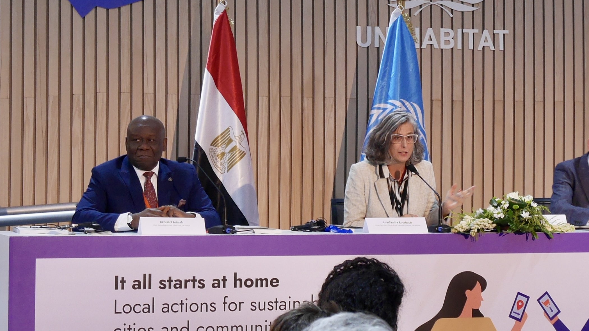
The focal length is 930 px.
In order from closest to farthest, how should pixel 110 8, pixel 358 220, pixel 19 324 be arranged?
pixel 19 324
pixel 358 220
pixel 110 8

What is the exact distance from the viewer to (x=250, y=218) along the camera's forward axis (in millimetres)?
5696

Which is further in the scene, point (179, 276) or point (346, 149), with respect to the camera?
point (346, 149)

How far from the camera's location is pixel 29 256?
3.38 metres

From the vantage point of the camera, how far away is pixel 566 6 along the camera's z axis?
21.4 ft

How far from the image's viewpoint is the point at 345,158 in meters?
6.24

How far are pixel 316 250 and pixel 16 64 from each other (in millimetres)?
2923

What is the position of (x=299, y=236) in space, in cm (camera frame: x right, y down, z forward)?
(2, 28, 365)

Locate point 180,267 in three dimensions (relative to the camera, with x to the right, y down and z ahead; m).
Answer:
(-0.43, 0.39, 3.54)

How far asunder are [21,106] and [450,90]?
284 centimetres

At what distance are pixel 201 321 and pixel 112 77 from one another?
9.02ft

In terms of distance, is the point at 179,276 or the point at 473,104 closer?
the point at 179,276

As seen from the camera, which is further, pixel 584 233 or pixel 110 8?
pixel 110 8

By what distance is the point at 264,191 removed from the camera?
6.16 meters

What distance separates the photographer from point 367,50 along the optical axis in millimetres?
6283

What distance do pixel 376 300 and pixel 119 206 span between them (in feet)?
7.81

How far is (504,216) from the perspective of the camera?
3.79m

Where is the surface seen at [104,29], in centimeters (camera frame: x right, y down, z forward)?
(-120, -86, 590)

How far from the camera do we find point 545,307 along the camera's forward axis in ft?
12.5

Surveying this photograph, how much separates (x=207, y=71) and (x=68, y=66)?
0.89m

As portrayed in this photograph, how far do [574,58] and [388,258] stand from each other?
11.3 feet

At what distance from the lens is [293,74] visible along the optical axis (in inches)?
243

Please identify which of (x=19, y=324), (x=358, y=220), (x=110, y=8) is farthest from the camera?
(x=110, y=8)
